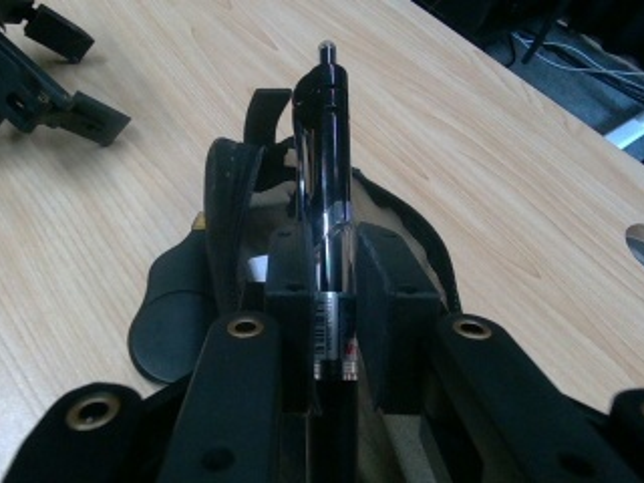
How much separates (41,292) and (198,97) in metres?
0.181

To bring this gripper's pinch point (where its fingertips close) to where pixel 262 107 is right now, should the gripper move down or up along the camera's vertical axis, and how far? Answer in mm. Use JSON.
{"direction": "up", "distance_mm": 73}

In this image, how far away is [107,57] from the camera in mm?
328

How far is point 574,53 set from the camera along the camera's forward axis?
5.858 ft

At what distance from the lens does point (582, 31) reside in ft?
6.088

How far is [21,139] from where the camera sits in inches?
10.42

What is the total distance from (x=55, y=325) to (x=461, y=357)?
0.682 feet

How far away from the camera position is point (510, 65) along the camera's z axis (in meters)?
1.668

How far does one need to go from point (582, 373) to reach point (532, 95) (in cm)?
27.1

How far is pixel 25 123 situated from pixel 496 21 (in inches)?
68.11

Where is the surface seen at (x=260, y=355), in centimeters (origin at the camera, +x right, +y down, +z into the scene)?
(-0.9, 1.7, 6.5)

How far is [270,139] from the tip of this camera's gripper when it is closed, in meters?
0.143

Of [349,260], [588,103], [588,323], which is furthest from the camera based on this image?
[588,103]

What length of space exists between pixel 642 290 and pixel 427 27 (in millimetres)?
312

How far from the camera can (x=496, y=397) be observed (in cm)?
5.9

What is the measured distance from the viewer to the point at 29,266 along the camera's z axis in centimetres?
22.0

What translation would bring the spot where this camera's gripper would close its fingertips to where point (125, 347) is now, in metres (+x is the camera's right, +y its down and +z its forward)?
(-0.097, 0.046, 0.096)

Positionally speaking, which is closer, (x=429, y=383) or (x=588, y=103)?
(x=429, y=383)

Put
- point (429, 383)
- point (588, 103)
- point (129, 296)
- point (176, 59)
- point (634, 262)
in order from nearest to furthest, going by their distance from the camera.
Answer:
1. point (429, 383)
2. point (129, 296)
3. point (634, 262)
4. point (176, 59)
5. point (588, 103)

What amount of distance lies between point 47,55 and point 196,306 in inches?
9.75

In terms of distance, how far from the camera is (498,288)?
281 millimetres

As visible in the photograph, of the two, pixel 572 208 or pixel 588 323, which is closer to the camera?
pixel 588 323

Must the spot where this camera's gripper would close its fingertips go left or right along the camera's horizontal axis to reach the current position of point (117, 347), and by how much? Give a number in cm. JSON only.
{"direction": "left", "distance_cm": 10.1}

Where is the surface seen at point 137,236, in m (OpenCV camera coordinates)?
(-0.106, -0.003, 0.244)

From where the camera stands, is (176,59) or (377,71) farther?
(377,71)

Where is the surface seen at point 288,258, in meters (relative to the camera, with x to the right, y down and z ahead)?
(-0.007, 0.003, 0.089)

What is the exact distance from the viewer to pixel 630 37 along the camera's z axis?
1.764m
